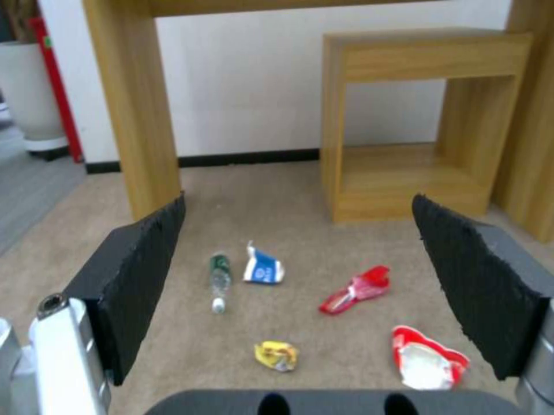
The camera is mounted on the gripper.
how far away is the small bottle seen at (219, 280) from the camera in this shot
81.4 centimetres

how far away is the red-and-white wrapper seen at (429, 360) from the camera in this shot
58.5 centimetres

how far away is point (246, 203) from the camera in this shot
118.3 centimetres

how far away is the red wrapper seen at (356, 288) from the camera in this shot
76.9 centimetres

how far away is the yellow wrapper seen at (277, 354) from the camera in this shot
64.2 centimetres

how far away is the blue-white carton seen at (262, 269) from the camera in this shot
83.6 centimetres

